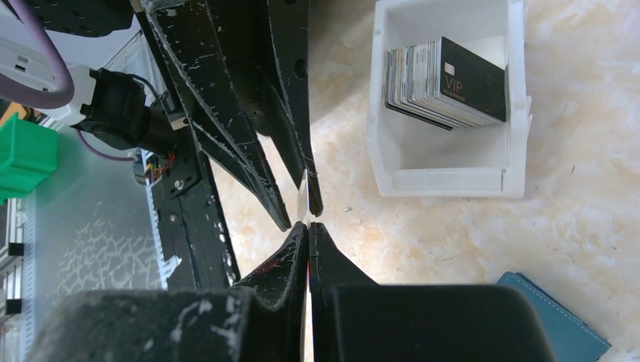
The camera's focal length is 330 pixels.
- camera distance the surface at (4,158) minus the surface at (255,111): 18.5 in.
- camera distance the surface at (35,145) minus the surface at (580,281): 16.9 in.
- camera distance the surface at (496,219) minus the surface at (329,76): -4.9 in.
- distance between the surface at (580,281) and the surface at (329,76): 13.0 in.
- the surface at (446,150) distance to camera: 12.8 in.
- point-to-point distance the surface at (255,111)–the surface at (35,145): 29.1 in.
